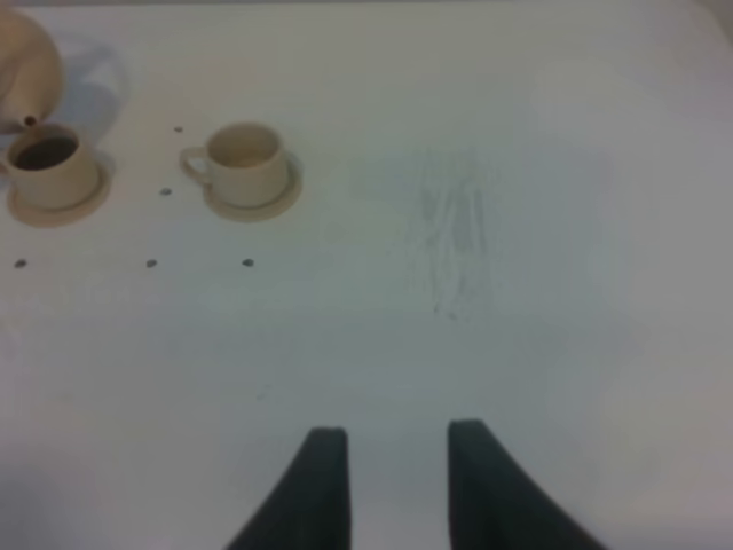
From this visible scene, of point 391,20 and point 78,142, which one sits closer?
point 78,142

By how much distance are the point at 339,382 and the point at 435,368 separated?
5.8cm

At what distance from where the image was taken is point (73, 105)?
600 millimetres

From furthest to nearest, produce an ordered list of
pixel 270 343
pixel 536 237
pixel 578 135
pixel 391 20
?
pixel 391 20 → pixel 578 135 → pixel 536 237 → pixel 270 343

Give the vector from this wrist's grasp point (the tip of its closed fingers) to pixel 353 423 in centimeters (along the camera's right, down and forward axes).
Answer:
(-1.1, 5.1, 27.2)

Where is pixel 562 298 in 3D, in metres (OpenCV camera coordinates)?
(0.128, 0.012, 0.444)

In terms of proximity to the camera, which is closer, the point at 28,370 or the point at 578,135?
the point at 28,370

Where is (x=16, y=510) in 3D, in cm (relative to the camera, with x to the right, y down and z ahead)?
(-18.1, 12.0, 36.3)

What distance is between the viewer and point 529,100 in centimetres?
58.3

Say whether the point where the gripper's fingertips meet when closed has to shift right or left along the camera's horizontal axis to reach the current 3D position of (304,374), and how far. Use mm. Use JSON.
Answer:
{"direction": "left", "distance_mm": 41}

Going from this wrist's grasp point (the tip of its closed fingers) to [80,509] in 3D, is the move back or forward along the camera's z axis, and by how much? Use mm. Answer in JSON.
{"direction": "back", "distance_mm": 27}

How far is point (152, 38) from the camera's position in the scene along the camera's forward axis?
0.668 metres

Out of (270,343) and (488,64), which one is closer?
(270,343)

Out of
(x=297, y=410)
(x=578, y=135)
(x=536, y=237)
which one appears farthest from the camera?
(x=578, y=135)

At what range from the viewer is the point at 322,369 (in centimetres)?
41.6

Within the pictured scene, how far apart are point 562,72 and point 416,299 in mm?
285

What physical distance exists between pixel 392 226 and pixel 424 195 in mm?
40

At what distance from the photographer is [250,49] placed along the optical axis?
0.650m

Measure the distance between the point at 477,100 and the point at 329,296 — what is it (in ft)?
0.791

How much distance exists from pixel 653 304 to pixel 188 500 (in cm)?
30.1

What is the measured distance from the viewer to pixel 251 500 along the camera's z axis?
0.365m

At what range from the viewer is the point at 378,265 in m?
0.469

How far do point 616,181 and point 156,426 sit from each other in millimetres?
362

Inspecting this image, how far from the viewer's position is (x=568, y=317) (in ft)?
1.423

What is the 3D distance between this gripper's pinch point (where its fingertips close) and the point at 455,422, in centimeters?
27.0

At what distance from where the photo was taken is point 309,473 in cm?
9.8

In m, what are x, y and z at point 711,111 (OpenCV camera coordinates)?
(0.280, -0.136, 0.562)
